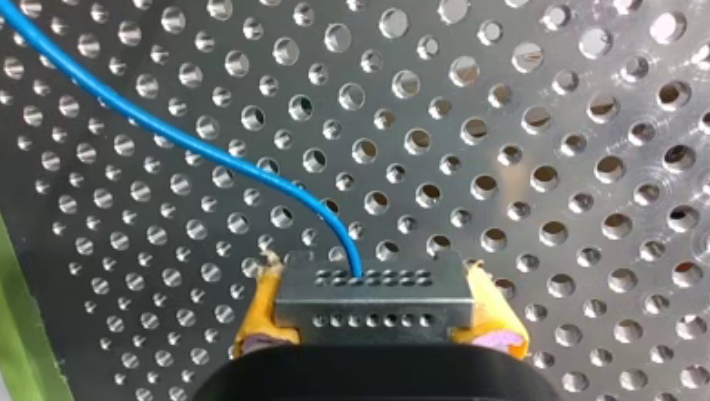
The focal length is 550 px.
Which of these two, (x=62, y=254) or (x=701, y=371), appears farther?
(x=62, y=254)

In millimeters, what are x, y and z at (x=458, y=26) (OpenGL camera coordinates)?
(33, 56, -178)

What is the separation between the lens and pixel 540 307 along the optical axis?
0.202m

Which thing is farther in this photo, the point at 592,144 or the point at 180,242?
the point at 180,242

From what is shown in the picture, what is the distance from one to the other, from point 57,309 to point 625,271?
0.830 ft

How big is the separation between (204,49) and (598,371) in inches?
7.42

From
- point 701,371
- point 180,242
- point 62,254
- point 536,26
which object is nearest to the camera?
point 536,26

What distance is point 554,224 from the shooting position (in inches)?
7.54

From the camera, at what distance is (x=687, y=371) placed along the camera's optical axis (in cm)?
19.4

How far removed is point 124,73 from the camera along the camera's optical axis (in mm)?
217

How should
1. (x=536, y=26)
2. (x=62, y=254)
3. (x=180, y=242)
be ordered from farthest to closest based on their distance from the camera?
(x=62, y=254), (x=180, y=242), (x=536, y=26)

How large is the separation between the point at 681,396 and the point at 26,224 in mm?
283

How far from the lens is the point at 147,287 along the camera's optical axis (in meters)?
0.248

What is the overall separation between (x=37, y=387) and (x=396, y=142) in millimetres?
239

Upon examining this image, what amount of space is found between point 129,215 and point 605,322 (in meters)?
0.196

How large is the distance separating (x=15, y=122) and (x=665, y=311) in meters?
0.268

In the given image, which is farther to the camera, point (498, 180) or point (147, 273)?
point (147, 273)

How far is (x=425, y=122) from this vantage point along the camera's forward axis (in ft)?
0.624

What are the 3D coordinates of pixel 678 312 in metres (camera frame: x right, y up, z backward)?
(0.111, -0.039, -0.186)

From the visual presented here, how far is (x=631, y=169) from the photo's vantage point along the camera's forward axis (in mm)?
177

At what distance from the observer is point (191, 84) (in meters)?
0.211

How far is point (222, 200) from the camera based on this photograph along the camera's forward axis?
223 millimetres

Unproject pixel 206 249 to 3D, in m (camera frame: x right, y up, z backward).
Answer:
(-0.063, -0.021, -0.233)
